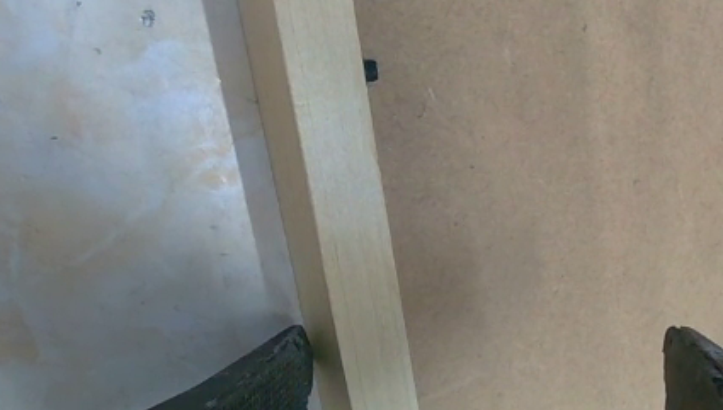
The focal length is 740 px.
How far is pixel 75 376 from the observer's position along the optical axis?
0.134 metres

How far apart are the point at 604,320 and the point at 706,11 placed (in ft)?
0.306

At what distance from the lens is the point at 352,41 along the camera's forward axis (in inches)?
5.50

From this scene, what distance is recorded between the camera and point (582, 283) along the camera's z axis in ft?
0.618

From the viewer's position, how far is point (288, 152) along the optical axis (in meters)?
0.141

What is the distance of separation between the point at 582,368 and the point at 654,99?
0.076m

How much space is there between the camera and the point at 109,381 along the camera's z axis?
5.38 inches

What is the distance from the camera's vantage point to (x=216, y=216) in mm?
142

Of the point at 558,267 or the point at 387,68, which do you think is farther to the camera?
the point at 558,267

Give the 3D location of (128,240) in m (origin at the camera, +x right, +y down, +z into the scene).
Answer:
(-0.039, 0.006, 0.135)

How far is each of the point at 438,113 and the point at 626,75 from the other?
61mm

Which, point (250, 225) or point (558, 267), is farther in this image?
point (558, 267)

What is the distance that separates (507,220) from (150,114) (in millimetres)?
82

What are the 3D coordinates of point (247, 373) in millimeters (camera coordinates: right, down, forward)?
(-17, 27, 118)

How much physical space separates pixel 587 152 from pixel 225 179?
92 mm

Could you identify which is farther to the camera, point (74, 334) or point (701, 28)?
point (701, 28)

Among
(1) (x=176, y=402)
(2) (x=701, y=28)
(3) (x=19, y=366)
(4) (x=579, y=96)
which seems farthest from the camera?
(2) (x=701, y=28)

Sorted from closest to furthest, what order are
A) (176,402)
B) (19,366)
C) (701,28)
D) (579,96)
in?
(176,402) → (19,366) → (579,96) → (701,28)

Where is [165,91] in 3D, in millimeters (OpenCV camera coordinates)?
(-33, -19, 136)

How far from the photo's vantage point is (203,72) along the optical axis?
0.138 m

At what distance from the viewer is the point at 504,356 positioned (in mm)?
177

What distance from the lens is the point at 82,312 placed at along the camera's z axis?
0.133 m

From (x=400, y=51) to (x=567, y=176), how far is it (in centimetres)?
5.7
